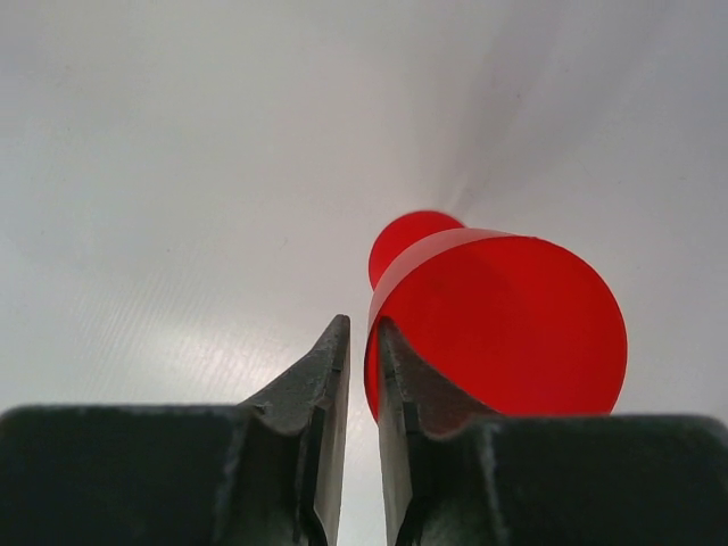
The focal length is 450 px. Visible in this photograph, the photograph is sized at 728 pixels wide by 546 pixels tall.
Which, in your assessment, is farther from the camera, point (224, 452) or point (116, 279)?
point (116, 279)

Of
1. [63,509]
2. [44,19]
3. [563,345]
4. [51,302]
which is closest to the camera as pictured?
[63,509]

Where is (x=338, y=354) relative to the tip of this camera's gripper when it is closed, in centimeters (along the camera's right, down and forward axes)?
(-0.5, 0.3, -4.3)

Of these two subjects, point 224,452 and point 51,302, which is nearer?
point 224,452

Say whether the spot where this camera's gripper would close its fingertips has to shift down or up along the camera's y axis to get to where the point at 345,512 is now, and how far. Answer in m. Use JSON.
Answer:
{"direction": "down", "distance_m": 0.167}

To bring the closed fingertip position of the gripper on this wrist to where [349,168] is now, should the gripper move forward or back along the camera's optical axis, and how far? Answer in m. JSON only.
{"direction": "forward", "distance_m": 0.140}

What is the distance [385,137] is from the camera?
0.935 ft

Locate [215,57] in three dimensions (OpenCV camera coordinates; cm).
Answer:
(-9.5, -13.5, 27.6)

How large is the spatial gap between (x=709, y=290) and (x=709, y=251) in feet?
0.089

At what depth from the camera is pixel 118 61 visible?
0.277m

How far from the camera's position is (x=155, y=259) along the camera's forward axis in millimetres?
302

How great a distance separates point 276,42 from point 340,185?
0.096m

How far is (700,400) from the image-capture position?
318mm

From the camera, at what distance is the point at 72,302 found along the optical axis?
12.17 inches

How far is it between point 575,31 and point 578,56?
0.049 ft

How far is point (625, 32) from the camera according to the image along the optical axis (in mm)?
271

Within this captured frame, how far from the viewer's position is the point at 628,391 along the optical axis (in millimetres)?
317

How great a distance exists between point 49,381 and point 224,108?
23.6 centimetres

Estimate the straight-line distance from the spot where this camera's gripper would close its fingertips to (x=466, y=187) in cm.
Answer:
17.2

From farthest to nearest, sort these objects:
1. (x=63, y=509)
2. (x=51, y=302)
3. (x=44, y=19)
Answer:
1. (x=51, y=302)
2. (x=44, y=19)
3. (x=63, y=509)

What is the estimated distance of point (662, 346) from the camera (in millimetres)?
311

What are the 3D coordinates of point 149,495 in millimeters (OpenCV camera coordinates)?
(-15, 15, 30)

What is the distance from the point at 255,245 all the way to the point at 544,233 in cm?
19.4

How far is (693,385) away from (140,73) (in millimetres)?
432

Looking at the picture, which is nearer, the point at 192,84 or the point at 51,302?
the point at 192,84

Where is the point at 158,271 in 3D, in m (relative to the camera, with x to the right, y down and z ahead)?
(-0.144, -0.001, 0.304)

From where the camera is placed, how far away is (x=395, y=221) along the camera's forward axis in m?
0.295
